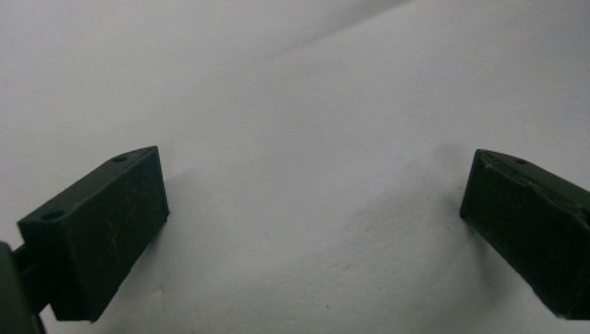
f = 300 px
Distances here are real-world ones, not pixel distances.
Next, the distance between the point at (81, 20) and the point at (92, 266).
~4.4 in
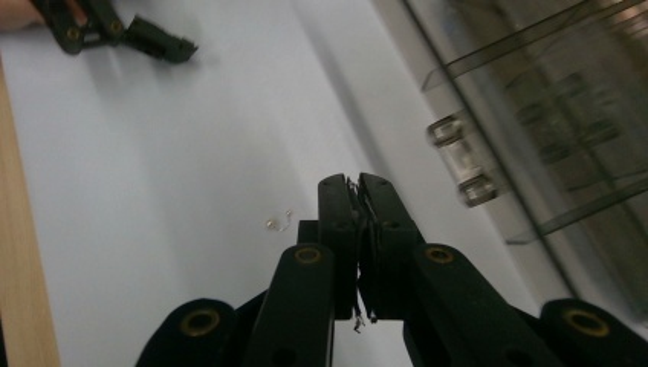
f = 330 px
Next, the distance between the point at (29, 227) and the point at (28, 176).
~1.4 in
